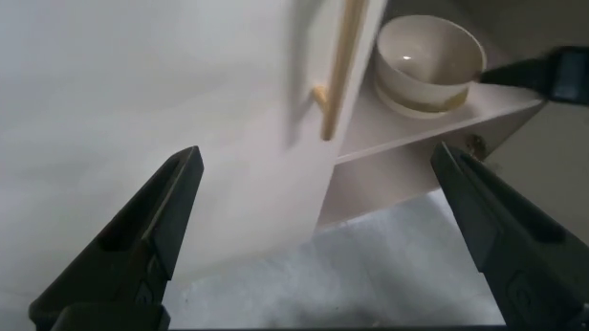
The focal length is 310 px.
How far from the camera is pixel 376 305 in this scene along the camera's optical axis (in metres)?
0.69

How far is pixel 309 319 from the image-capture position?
66.7 cm

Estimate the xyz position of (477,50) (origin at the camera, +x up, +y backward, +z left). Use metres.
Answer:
(0.159, -0.424, -0.253)

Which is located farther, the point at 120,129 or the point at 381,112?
the point at 381,112

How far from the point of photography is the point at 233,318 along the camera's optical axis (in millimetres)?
659

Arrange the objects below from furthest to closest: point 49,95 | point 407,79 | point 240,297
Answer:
1. point 240,297
2. point 407,79
3. point 49,95

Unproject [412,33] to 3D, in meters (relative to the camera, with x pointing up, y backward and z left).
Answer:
(0.202, -0.469, -0.179)

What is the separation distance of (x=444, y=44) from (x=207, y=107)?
405mm

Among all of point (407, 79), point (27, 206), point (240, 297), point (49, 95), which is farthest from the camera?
point (240, 297)

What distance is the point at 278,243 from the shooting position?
1.898ft

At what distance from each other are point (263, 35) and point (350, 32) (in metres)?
0.05

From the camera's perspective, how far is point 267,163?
308 mm

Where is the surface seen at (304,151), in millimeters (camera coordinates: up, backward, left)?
(14, -319, -10)

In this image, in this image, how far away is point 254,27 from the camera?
17.7 centimetres

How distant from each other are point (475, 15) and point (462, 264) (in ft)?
1.81

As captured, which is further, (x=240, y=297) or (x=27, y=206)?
(x=240, y=297)

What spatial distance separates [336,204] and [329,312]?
240mm

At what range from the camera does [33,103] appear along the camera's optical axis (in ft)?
0.51

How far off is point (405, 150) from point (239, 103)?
612 millimetres

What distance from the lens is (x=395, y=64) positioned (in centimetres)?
48.5

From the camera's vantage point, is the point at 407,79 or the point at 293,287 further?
the point at 293,287

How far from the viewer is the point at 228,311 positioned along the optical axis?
0.66 metres

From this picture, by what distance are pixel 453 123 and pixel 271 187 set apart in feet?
0.94
